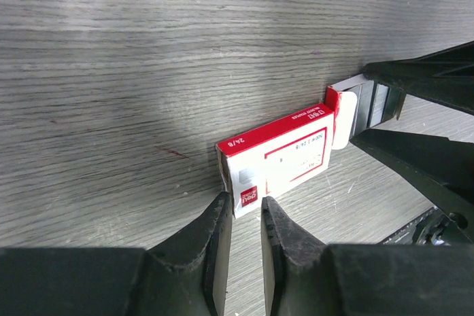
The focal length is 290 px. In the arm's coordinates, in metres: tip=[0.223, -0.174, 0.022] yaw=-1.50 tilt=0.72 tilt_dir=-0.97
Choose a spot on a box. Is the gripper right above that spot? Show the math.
Box: pixel (275, 155)
Going straight down, the gripper lands at: (243, 200)
Error right in the picture ≈ 0.018 m
Error up in the picture ≈ 0.020 m
Picture right, in the arm's axes = (cos(yaw), sin(yaw)) = (cos(-1.50), sin(-1.50)) = (0.071, -0.997)
Picture up, in the arm's axes = (-sin(yaw), cos(yaw)) = (0.997, 0.071)
Move = error right × picture right + error up × picture up = 0.018 × (0.071, -0.997) + 0.020 × (0.997, 0.071) = (0.021, -0.017) m
Target = tip + move = (0.223, -0.174) + (0.021, -0.017) = (0.244, -0.191) m
Length of the move = √(0.021² + (-0.017)²) = 0.027 m
Lined up (within 0.02 m)? 0.027 ≥ 0.02, so no
